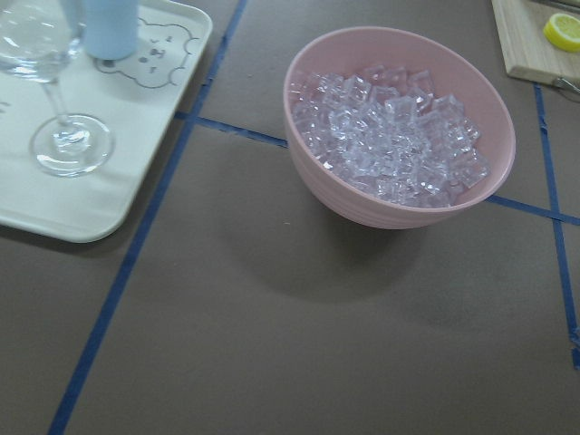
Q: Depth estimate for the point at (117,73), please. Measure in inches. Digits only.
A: 17.3
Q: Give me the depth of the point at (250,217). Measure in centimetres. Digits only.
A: 38.9
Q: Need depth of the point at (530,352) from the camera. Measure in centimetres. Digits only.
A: 36.9
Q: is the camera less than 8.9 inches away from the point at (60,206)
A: No.
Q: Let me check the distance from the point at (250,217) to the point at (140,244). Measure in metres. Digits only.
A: 0.099
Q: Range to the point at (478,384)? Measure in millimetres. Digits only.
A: 348
